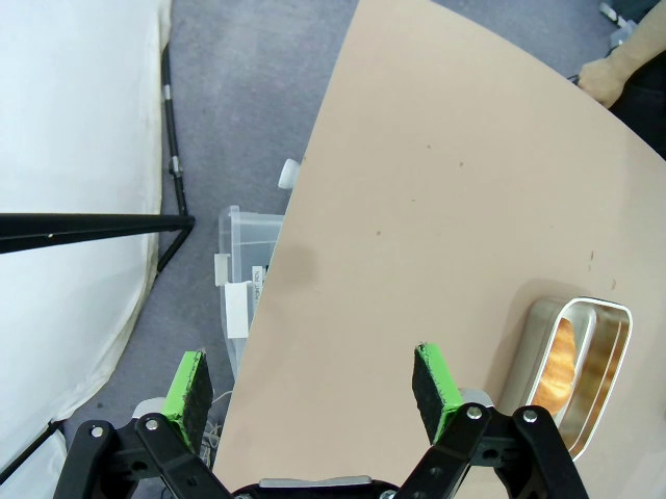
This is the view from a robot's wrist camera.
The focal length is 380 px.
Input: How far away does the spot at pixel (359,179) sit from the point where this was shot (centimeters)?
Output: 30 centimeters.
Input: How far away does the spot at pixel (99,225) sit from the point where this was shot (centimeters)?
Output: 48 centimeters.
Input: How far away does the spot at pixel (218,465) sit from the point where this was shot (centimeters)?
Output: 31 centimeters.
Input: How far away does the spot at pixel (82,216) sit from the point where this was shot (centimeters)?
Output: 43 centimeters.
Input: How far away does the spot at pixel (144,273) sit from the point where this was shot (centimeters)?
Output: 109 centimeters.
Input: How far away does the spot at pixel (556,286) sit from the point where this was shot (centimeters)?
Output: 34 centimeters.
